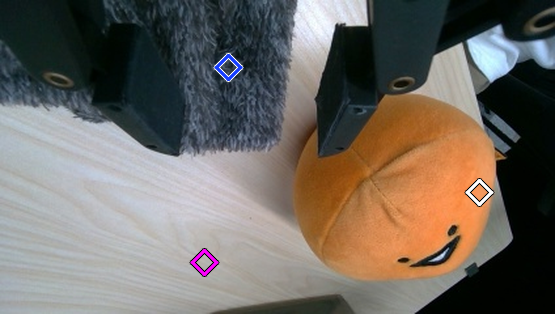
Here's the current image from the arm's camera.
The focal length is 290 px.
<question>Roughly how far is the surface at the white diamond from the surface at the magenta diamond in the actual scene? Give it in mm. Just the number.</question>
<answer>204</answer>
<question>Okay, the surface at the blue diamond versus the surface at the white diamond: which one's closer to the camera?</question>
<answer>surface at the blue diamond</answer>
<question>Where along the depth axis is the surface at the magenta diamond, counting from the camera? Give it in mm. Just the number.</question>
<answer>241</answer>
